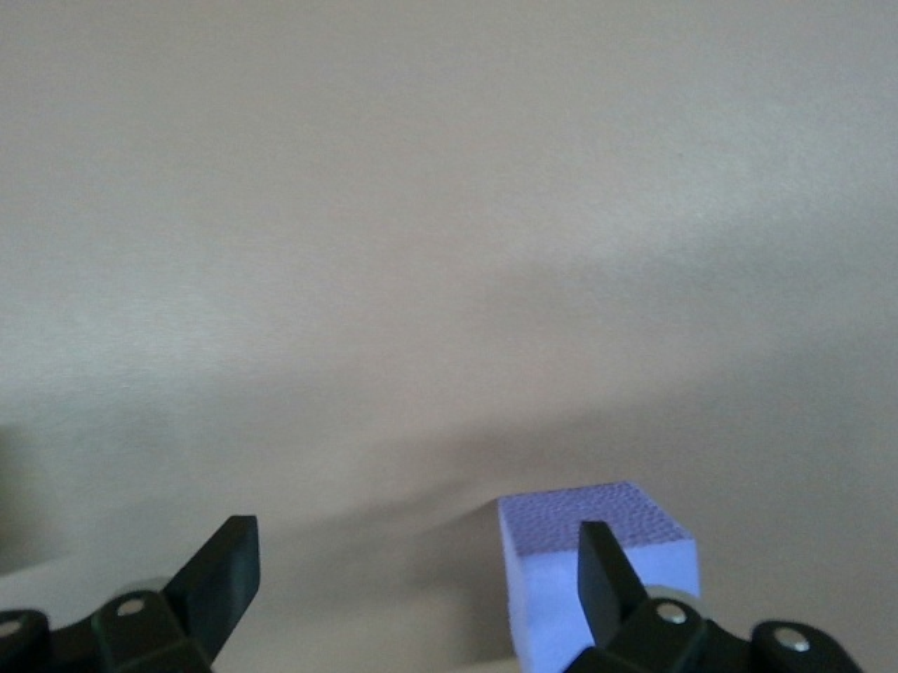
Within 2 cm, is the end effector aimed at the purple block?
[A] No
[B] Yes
[A]
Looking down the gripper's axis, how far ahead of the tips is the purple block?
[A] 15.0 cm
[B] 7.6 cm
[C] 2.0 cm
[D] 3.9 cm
[D]
